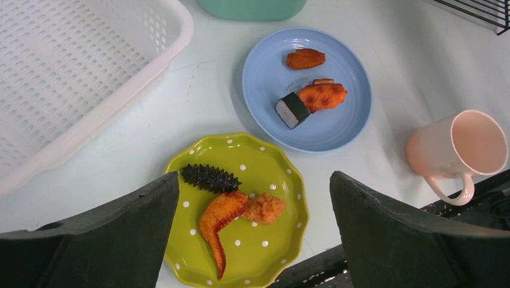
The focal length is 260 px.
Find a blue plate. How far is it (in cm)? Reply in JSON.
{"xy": [332, 126], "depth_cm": 39.1}
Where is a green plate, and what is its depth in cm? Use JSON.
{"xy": [263, 246], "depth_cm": 32.8}
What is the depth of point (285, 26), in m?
0.42
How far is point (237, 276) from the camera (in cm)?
31.4
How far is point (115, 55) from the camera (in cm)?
35.2
